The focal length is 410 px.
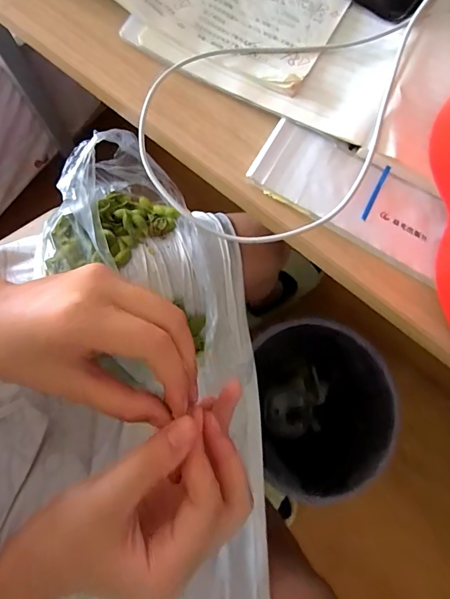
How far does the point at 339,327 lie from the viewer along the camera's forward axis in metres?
0.731

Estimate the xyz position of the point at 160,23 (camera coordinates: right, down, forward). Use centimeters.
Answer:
(-4.8, -20.8, 26.9)

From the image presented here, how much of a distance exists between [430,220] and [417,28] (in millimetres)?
145

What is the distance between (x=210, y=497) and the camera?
0.787 ft

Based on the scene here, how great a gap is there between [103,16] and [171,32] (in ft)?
0.179

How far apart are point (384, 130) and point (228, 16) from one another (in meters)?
0.145

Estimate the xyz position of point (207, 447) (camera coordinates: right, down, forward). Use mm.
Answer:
(-10, 71, 241)

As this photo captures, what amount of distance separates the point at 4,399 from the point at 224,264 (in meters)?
0.261

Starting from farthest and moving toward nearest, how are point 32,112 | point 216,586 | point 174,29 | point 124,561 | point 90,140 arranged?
1. point 32,112
2. point 216,586
3. point 90,140
4. point 174,29
5. point 124,561

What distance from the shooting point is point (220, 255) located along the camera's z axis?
0.482m

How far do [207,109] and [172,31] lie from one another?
0.066 m

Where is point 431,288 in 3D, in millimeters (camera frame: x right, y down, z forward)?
(130, -13, 275)

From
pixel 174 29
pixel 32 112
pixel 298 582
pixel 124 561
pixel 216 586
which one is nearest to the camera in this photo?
pixel 124 561

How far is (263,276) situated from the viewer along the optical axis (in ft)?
1.964

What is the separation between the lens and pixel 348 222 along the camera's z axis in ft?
0.895

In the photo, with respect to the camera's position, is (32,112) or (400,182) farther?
(32,112)

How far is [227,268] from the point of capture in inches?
19.22

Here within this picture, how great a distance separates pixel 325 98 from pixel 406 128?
0.058 metres

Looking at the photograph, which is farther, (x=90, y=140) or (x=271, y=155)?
(x=90, y=140)

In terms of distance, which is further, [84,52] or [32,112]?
[32,112]

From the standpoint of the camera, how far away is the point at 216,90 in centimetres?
27.8

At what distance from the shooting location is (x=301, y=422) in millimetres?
912

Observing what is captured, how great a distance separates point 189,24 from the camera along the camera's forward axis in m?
0.270
